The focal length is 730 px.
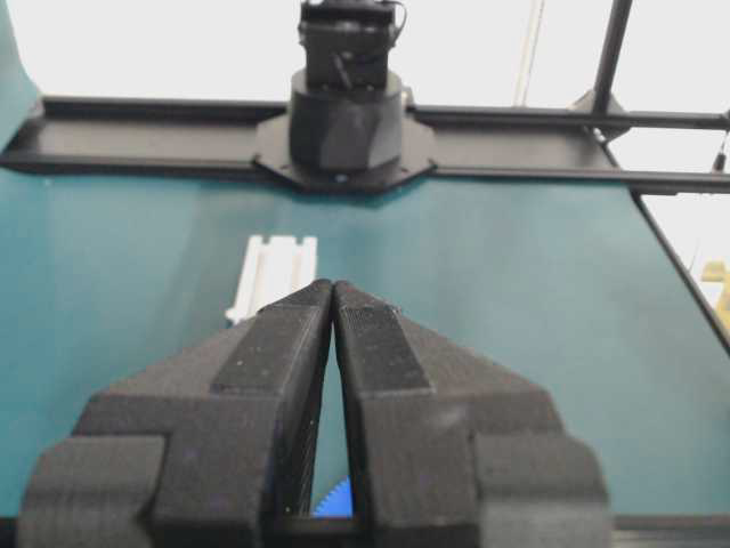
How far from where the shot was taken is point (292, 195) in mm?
855

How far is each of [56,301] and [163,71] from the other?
2.669 ft

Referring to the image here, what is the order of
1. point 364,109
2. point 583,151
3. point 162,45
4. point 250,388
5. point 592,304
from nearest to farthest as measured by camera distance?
point 250,388
point 592,304
point 364,109
point 583,151
point 162,45

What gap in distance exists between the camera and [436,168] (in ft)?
2.948

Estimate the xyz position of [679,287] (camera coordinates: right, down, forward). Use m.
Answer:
(0.315, 0.017, 0.697)

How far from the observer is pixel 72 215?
804mm

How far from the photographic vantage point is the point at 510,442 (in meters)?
0.086

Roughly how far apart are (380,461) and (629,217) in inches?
31.57

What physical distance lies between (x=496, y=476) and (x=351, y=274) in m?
0.627

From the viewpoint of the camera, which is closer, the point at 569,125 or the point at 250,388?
the point at 250,388

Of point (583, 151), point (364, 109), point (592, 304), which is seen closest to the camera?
point (592, 304)

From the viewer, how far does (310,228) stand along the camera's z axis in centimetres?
78.5

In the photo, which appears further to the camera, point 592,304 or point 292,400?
point 592,304

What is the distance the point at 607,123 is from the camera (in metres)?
1.028

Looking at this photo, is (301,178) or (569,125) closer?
(301,178)

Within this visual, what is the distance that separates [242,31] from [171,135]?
16.77 inches

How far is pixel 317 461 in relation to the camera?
19.77 inches

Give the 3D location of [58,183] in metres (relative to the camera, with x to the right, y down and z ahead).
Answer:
(-0.354, -0.104, 0.876)

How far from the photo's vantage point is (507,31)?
4.641ft

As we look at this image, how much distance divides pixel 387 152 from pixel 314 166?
0.088 meters

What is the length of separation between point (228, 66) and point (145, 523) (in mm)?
1362

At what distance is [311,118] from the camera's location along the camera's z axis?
2.668ft

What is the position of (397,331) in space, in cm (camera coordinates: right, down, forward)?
(0.8, 1.1, 12.3)
